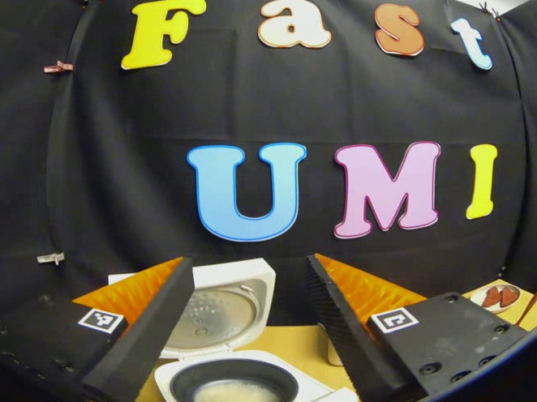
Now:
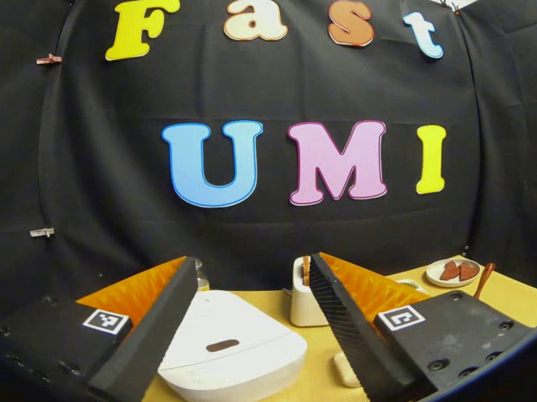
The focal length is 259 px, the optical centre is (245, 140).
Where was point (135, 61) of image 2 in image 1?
[155, 70]
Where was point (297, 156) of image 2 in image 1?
[344, 184]
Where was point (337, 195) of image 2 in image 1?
[386, 226]
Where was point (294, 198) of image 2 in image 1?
[339, 231]
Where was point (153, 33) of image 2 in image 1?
[176, 38]
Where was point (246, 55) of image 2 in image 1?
[284, 65]
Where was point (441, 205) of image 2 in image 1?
[487, 229]
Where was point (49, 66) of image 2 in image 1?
[58, 75]
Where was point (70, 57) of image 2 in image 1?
[82, 64]
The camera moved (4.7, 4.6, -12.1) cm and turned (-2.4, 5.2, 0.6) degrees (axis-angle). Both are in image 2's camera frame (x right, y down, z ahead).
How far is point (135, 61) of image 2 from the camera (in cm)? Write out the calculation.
Match in image 1: (155, 70)
Lens distortion: too large to triangulate
Depth ≈ 83.8 cm
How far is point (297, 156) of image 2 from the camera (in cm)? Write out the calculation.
Match in image 1: (344, 184)
Lens distortion: too large to triangulate
Depth ≈ 82.8 cm
